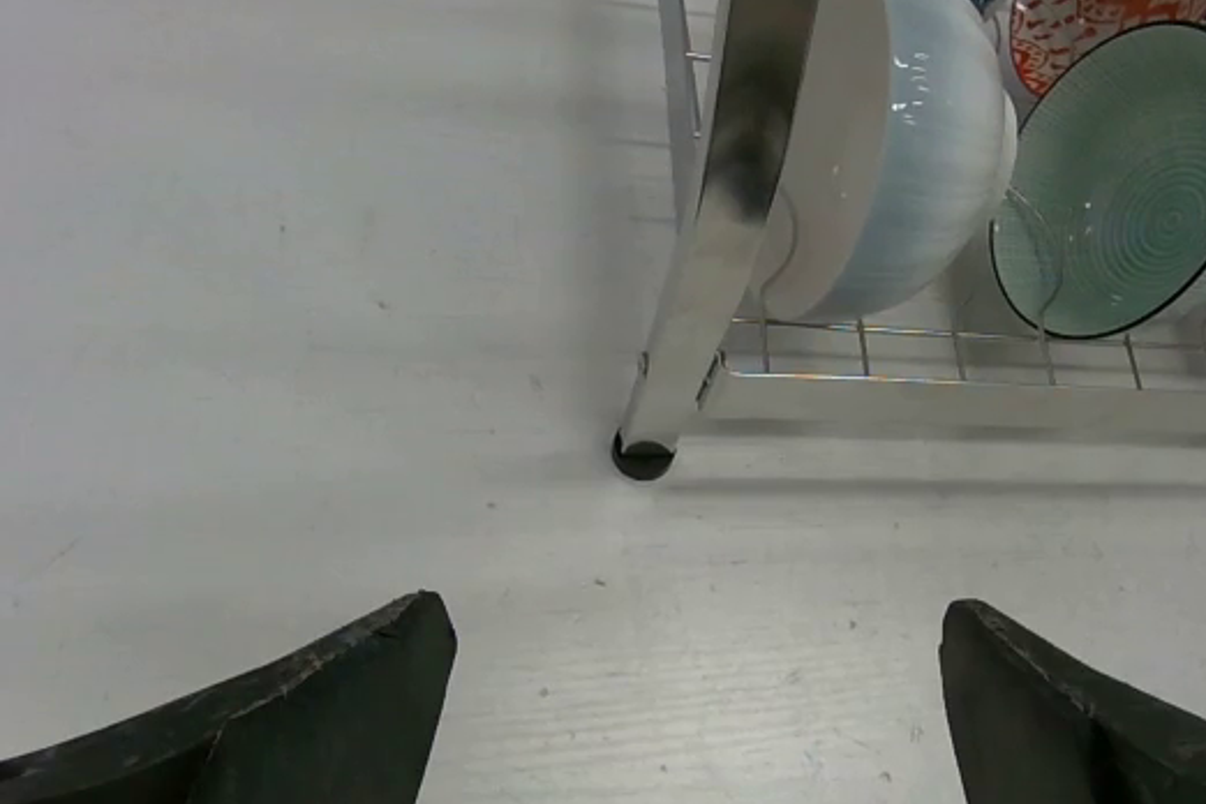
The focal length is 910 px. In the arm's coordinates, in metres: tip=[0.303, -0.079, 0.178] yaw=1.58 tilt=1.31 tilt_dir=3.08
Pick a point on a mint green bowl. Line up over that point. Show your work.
Mint green bowl: pixel (1142, 195)
Spot straight below the gripper: (578, 766)
Offset right in the image ~ 0.179 m
Offset up in the image ~ 0.195 m
Image right, in the arm's axes = (cos(yaw), sin(yaw)) = (cos(1.58), sin(1.58)) = (-0.009, 1.000)
Image up, in the arm's axes = (-sin(yaw), cos(yaw)) = (-1.000, -0.009)
Move = offset right * image right + offset up * image up = 0.179 * (-0.009, 1.000) + 0.195 * (-1.000, -0.009) = (-0.197, 0.177) m
New position = tip + move = (0.303, -0.079) + (-0.197, 0.177) = (0.106, 0.098) m
Distance to move = sqrt((-0.197)**2 + 0.177**2) = 0.265 m
Already lined up (within 0.02 m)? 0.265 >= 0.02, so no
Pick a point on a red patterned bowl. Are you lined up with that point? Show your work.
Red patterned bowl: pixel (1075, 1)
Spot straight below the gripper: (578, 766)
Offset right in the image ~ 0.194 m
Offset up in the image ~ 0.338 m
Image right, in the arm's axes = (cos(yaw), sin(yaw)) = (cos(1.58), sin(1.58)) = (-0.009, 1.000)
Image up, in the arm's axes = (-sin(yaw), cos(yaw)) = (-1.000, -0.009)
Move = offset right * image right + offset up * image up = 0.194 * (-0.009, 1.000) + 0.338 * (-1.000, -0.009) = (-0.340, 0.191) m
New position = tip + move = (0.303, -0.079) + (-0.340, 0.191) = (-0.037, 0.112) m
Distance to move = sqrt((-0.340)**2 + 0.191**2) = 0.390 m
Lined up (within 0.02 m)? 0.390 >= 0.02, so no
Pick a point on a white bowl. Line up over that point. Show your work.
White bowl: pixel (902, 151)
Spot straight below the gripper: (578, 766)
Offset right in the image ~ 0.060 m
Offset up in the image ~ 0.143 m
Image right, in the arm's axes = (cos(yaw), sin(yaw)) = (cos(1.58), sin(1.58)) = (-0.009, 1.000)
Image up, in the arm's axes = (-sin(yaw), cos(yaw)) = (-1.000, -0.009)
Move = offset right * image right + offset up * image up = 0.060 * (-0.009, 1.000) + 0.143 * (-1.000, -0.009) = (-0.144, 0.059) m
New position = tip + move = (0.303, -0.079) + (-0.144, 0.059) = (0.159, -0.020) m
Distance to move = sqrt((-0.144)**2 + 0.059**2) = 0.156 m
Already lined up (within 0.02 m)? 0.156 >= 0.02, so no
